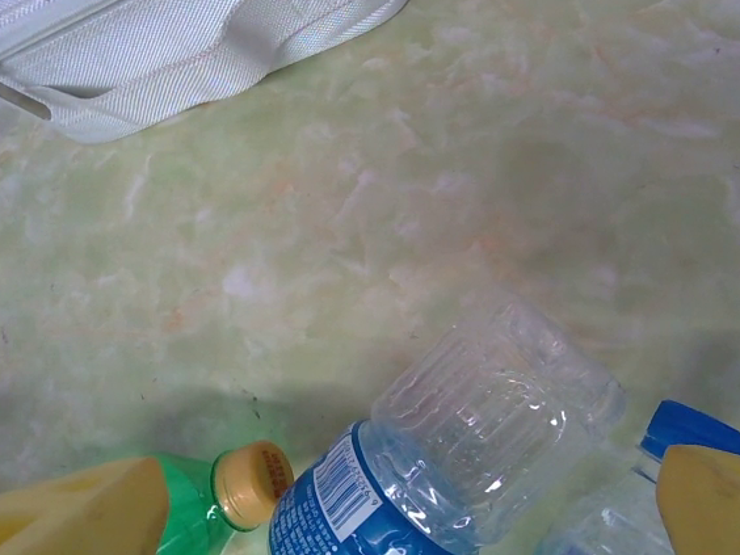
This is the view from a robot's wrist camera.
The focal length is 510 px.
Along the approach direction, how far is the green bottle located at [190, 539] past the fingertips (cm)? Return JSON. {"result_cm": 6.6}
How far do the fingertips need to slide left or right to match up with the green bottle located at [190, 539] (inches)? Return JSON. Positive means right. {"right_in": -3.3}
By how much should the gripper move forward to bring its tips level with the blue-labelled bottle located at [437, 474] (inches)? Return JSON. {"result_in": 2.0}
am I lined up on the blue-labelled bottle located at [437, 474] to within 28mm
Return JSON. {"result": false}
